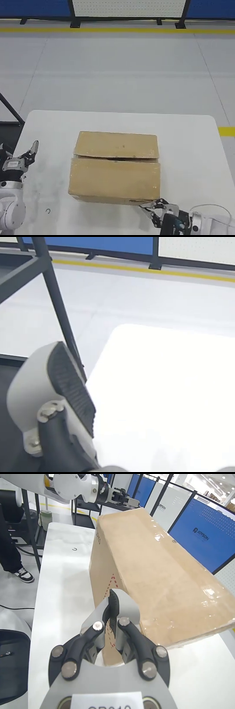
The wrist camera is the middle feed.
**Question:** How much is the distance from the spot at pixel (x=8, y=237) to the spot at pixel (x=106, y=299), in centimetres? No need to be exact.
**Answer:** Close to 148 cm.

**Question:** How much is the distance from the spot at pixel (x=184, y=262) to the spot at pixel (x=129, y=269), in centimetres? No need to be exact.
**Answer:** Close to 60 cm.

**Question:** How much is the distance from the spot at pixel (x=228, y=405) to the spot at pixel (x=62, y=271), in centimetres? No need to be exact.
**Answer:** Close to 222 cm.

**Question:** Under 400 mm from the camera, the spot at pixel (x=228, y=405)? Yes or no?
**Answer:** Yes.

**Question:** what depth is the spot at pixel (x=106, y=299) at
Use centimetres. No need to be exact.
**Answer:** That's 176 cm.

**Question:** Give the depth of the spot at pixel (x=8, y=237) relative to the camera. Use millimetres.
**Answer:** 2427 mm from the camera.

